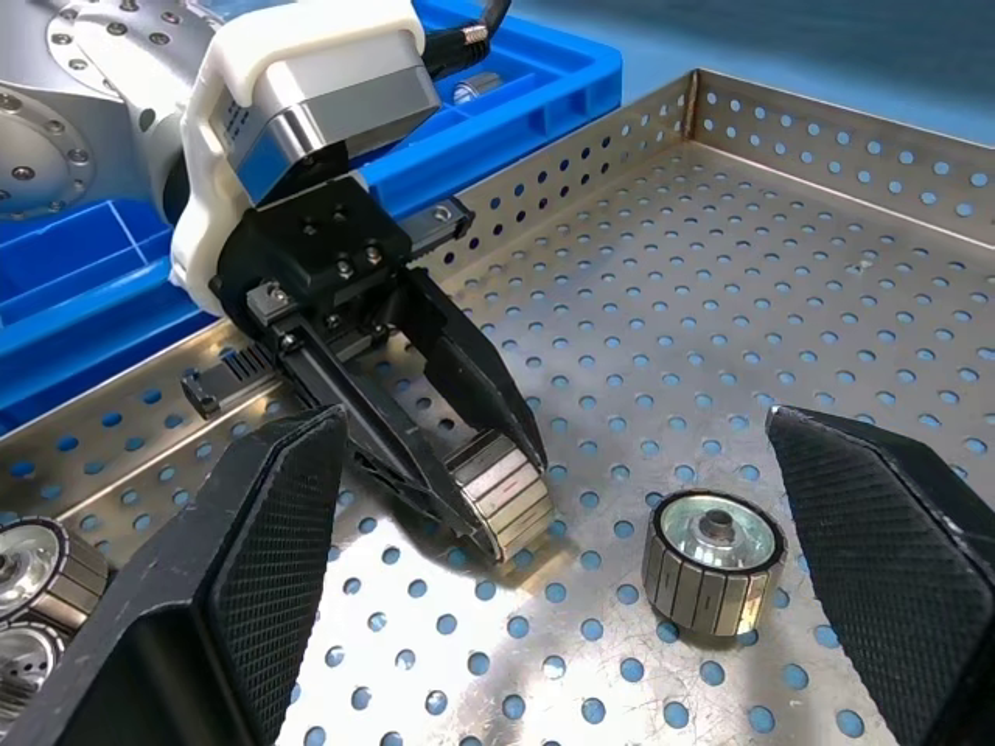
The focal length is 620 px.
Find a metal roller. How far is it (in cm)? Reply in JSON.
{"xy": [717, 550], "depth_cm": 15.4}
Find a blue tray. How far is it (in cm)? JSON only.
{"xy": [90, 303], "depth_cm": 20.8}
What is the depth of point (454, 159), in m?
0.267
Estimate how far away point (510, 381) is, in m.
0.191
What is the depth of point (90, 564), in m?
0.184
